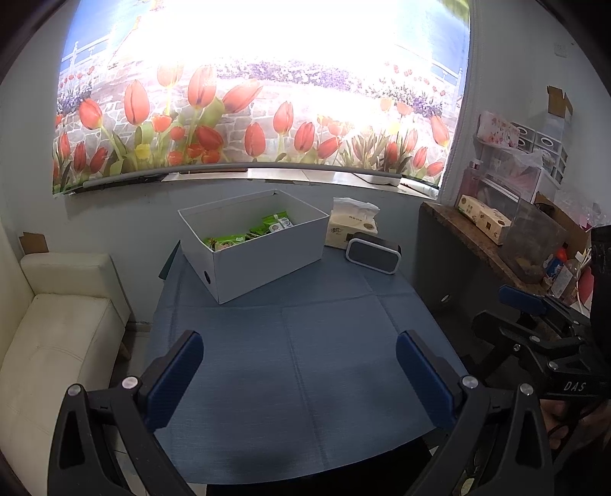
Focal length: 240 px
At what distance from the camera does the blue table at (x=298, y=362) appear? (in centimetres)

Roughly 35.2 cm

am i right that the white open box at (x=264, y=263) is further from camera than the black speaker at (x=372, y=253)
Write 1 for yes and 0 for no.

0

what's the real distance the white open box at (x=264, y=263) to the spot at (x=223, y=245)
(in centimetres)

Roughly 12.6 cm

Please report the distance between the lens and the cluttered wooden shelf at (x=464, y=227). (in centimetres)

Roughly 66.7 cm

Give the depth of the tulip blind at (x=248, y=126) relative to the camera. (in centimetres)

Roughly 55.9 cm

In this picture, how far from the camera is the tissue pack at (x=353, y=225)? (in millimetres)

Roughly 608 mm

